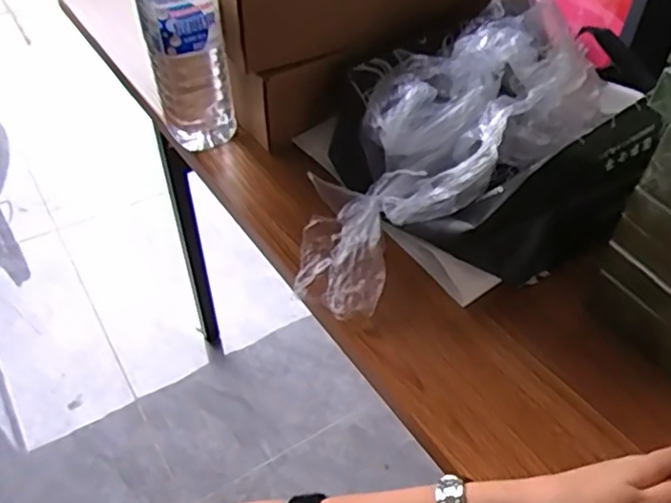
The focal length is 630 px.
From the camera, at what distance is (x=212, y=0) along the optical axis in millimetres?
534

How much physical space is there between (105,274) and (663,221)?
54.43 inches

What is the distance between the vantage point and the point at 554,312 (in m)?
0.516

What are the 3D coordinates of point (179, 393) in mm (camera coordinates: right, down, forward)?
(-308, 284, 1292)

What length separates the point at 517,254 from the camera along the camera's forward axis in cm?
50.5

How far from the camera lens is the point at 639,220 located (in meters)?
0.421

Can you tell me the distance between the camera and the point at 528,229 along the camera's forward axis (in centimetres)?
49.5

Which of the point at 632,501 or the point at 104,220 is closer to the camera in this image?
the point at 632,501

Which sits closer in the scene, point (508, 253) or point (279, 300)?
point (508, 253)

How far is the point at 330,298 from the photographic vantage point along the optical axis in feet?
1.637

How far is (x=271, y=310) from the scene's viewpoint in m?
1.489

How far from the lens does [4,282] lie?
1.559 meters

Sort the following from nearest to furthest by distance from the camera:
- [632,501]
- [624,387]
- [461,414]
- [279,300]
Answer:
[632,501] < [461,414] < [624,387] < [279,300]

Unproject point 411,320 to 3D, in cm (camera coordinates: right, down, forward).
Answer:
(6.2, 5.5, 49.8)

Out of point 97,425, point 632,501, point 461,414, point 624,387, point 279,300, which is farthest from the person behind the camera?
point 279,300

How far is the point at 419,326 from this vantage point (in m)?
0.495

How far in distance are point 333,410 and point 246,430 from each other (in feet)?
0.572

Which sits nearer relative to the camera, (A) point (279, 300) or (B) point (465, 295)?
(B) point (465, 295)

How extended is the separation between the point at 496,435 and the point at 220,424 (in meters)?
0.931

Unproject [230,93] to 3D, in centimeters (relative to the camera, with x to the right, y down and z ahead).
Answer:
(-9.8, -15.0, 60.6)

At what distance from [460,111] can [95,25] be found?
0.620 meters

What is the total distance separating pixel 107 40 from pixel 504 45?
63.4 centimetres

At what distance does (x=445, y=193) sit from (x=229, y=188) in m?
0.261
